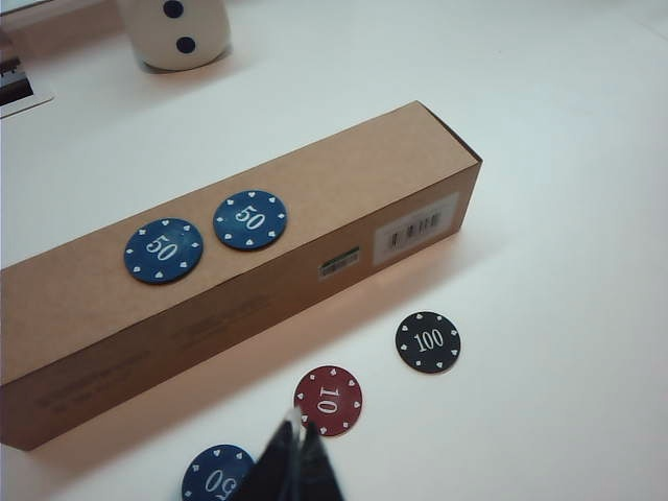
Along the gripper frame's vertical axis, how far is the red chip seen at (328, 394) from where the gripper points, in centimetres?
Down by 12.1 centimeters.
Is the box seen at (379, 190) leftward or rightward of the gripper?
Right.
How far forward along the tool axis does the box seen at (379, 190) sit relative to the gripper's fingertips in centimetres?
18.2 centimeters.
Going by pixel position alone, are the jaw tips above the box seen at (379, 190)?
No.
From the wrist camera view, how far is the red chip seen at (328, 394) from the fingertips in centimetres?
17.9 centimeters.
